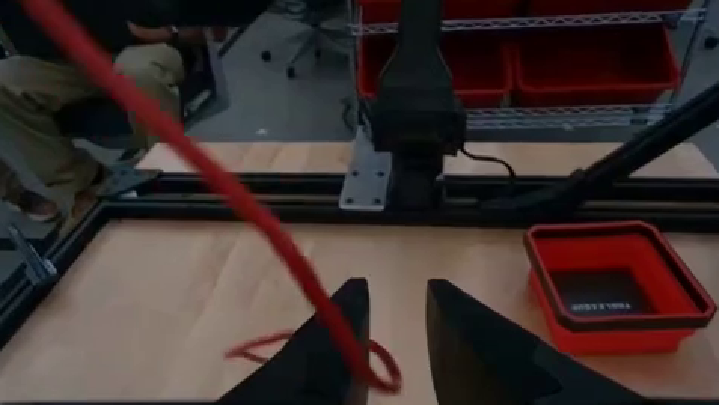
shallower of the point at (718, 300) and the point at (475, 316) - The point at (475, 316)
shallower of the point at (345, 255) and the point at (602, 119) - The point at (345, 255)
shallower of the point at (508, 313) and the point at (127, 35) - The point at (508, 313)
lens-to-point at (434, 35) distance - 17.8 in
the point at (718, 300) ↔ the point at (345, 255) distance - 13.3 in
